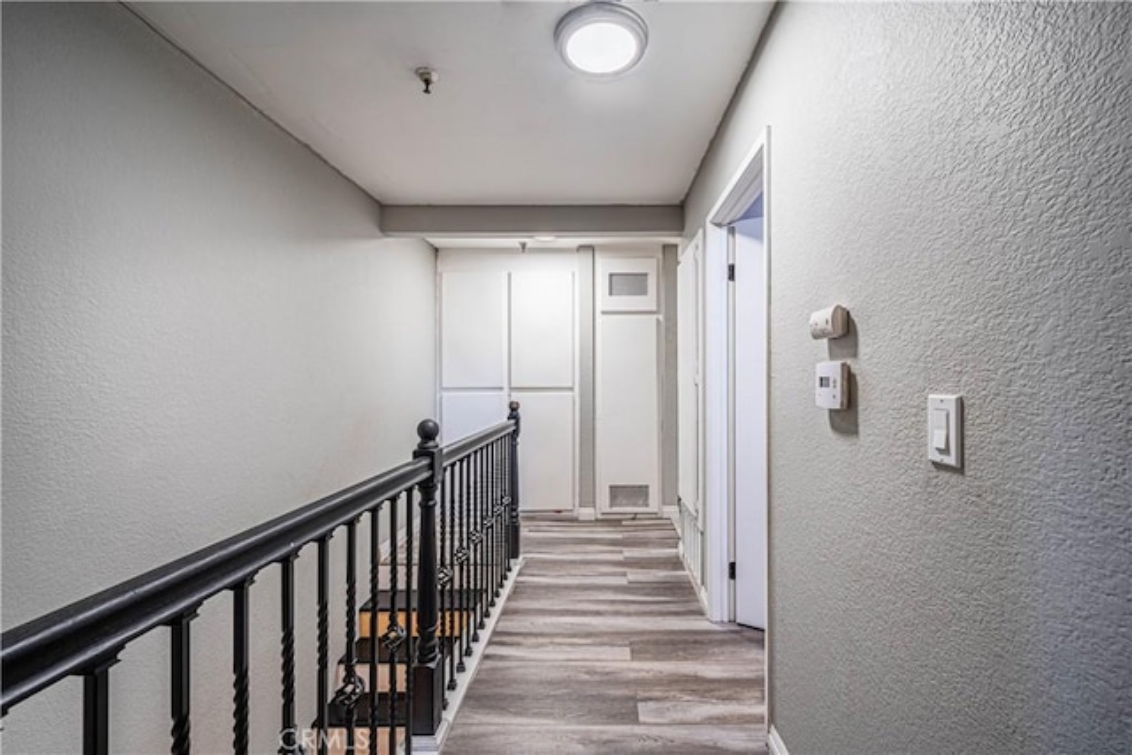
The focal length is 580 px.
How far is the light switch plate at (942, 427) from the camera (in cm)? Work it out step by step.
Endpoints: (944, 393), (944, 466)
True size ≈ 11.0 cm
Size in pixels = 466 - 393 = 73 px
Depth = focal length × true size / size in pixels = 580 × 11.0 / 73 = 87.4 cm
